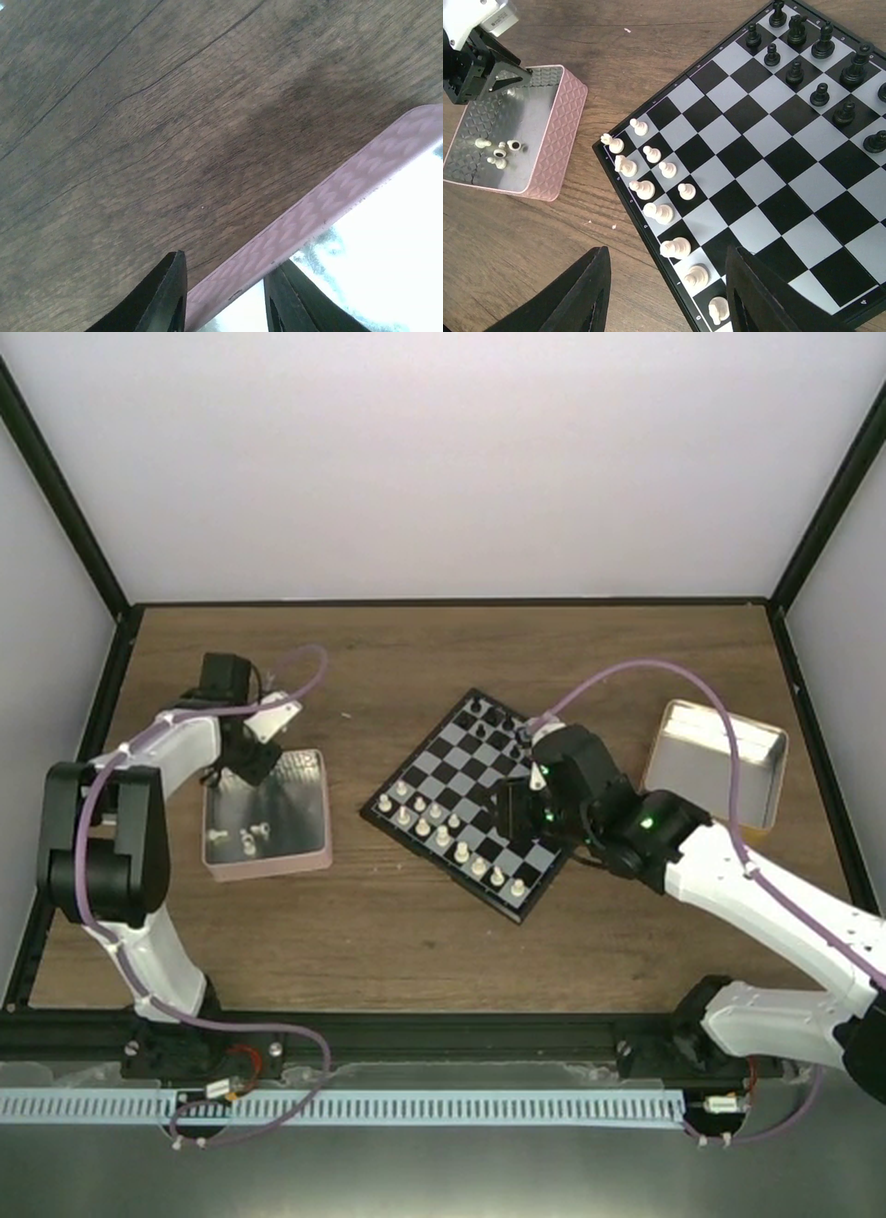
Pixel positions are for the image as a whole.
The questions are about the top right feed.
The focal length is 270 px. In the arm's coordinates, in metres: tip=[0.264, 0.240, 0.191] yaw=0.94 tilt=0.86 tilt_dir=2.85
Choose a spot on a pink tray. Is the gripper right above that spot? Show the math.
Pink tray: pixel (557, 138)
Where the gripper would land: (732, 265)
Gap right in the image ≈ -0.198 m
Gap up in the image ≈ 0.148 m
Image right, in the arm's axes = (cos(yaw), sin(yaw)) = (cos(0.94), sin(0.94)) = (0.590, 0.808)
Image up, in the arm's axes = (-sin(yaw), cos(yaw)) = (-0.808, 0.590)
Move = gap right · image right + gap up · image up = -0.198 · (0.590, 0.808) + 0.148 · (-0.808, 0.590) = (-0.236, -0.073) m
New position = tip + move = (0.264, 0.240) + (-0.236, -0.073) = (0.028, 0.167) m
Distance to move = √((-0.236)² + (-0.073)²) = 0.247 m
Lined up (within 0.02 m)? 0.247 ≥ 0.02, so no
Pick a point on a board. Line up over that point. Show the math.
Board: pixel (768, 173)
Where the gripper would land: (732, 265)
Gap right in the image ≈ 0.040 m
Gap up in the image ≈ 0.080 m
Image right, in the arm's axes = (cos(yaw), sin(yaw)) = (cos(0.94), sin(0.94)) = (0.590, 0.808)
Image up, in the arm's axes = (-sin(yaw), cos(yaw)) = (-0.808, 0.590)
Move = gap right · image right + gap up · image up = 0.040 · (0.590, 0.808) + 0.080 · (-0.808, 0.590) = (-0.041, 0.080) m
New position = tip + move = (0.264, 0.240) + (-0.041, 0.080) = (0.223, 0.320) m
Distance to move = √((-0.041)² + 0.080²) = 0.090 m
Lined up before moving (within 0.02 m)? 0.090 ≥ 0.02, so no
